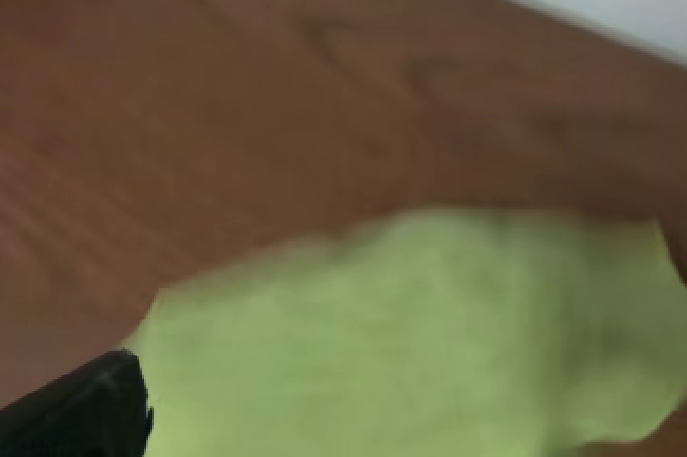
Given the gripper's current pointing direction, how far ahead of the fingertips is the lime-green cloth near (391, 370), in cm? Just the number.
20.8
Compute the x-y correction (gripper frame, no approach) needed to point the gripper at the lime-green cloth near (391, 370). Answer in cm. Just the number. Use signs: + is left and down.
2.6, 18.5
